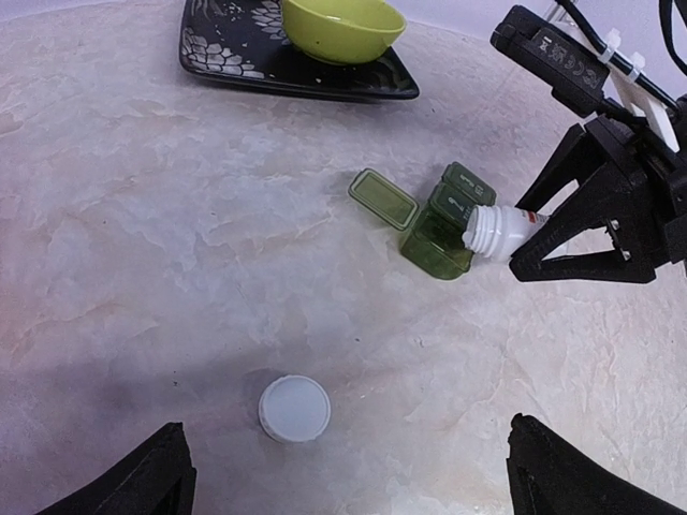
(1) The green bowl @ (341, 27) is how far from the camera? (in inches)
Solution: 9.6 inches
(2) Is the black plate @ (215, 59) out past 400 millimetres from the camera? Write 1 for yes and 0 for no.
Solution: 0
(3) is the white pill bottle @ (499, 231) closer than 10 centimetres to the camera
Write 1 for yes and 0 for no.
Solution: 0
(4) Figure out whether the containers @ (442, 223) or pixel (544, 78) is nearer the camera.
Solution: Pixel (544, 78)
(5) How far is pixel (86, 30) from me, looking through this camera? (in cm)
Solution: 24.3 centimetres
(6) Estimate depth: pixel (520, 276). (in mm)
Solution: 192 millimetres
